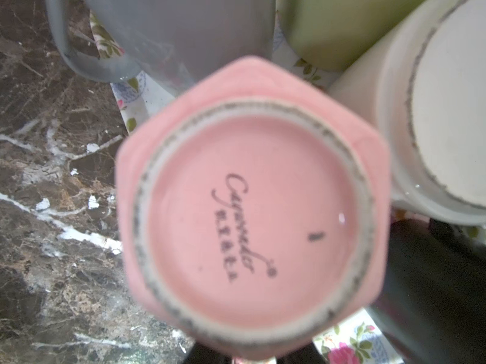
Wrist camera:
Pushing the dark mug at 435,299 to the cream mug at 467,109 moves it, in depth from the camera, closer
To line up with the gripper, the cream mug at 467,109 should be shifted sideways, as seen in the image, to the left.
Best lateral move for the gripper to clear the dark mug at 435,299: left.
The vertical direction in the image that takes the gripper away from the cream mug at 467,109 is down.
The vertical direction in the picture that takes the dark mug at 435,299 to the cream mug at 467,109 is up.
